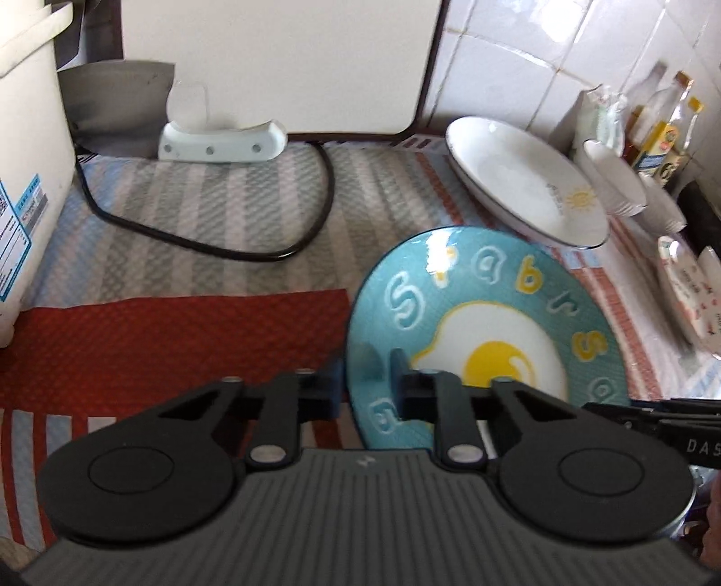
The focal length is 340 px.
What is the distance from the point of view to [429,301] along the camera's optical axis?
20.7 cm

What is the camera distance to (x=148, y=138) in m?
0.222

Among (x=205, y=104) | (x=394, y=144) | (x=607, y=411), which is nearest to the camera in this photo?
(x=607, y=411)

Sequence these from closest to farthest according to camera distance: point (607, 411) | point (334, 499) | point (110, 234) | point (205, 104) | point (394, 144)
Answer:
point (334, 499)
point (607, 411)
point (110, 234)
point (205, 104)
point (394, 144)

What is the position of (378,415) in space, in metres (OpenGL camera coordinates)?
(0.006, -0.062, -0.144)

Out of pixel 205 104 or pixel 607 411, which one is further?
pixel 205 104

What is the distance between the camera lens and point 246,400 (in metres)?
0.089

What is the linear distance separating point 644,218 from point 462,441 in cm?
53.7

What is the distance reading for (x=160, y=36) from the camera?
0.558 ft

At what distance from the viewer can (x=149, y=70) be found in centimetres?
18.3

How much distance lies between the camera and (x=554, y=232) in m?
0.292

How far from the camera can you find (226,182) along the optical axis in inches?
9.31

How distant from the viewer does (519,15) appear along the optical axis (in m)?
0.244

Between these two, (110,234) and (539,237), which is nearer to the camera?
(110,234)

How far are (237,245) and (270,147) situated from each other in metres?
0.083

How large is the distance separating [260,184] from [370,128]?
12.1 centimetres

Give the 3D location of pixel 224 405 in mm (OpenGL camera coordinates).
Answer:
(-36, -33, -78)

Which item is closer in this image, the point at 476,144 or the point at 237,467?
the point at 237,467

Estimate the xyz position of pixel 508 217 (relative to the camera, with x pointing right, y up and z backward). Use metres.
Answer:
(0.116, 0.049, -0.251)

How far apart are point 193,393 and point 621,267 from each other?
1.370 feet

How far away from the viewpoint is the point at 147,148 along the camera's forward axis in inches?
8.95

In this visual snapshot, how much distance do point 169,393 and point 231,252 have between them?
9.6cm

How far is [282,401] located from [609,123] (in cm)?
54.2
